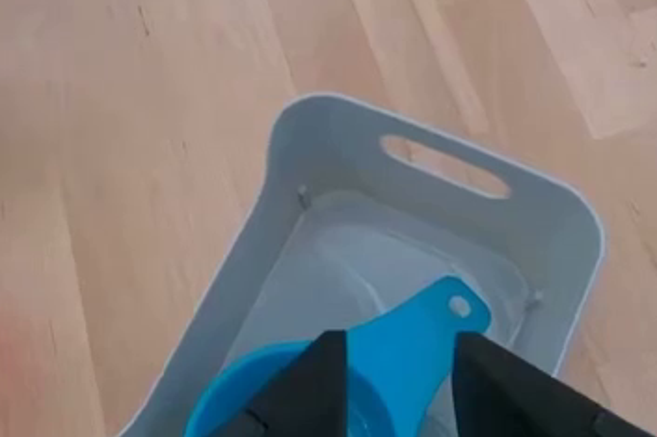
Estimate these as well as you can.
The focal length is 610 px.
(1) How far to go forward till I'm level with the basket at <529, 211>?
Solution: Approximately 150 millimetres.
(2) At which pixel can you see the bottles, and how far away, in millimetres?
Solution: I don't see any bottles in this image.
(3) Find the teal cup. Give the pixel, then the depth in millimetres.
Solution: <371, 404>, 237 millimetres
